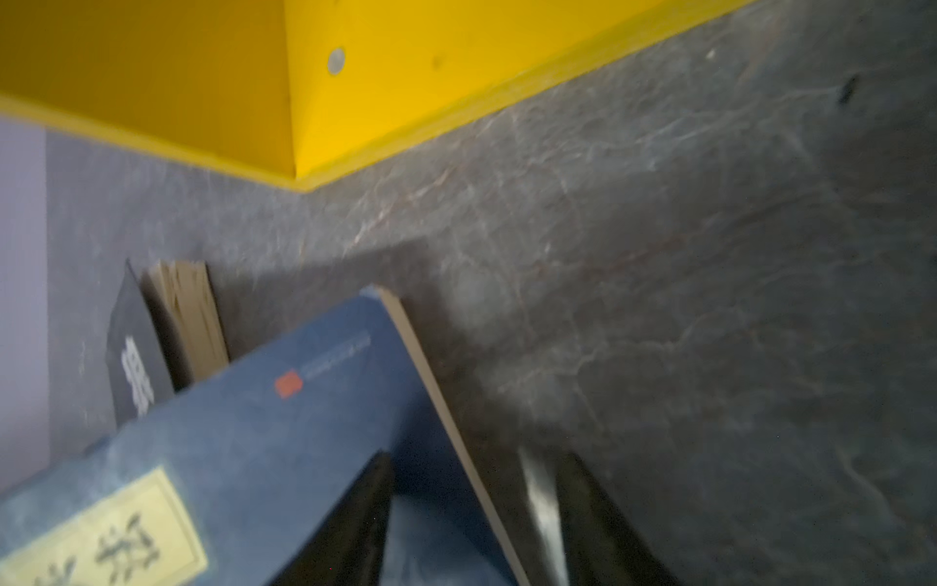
The lateral correction needed for the yellow label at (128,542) is to the left.
The sideways and vertical offset from the gripper's axis to the navy book is 83 millimetres to the left and 14 millimetres down.
In the eye-in-hand camera, the up/down gap between the gripper's aim and the yellow label is 26 millimetres down.
The yellow label is at a depth of 102 millimetres.
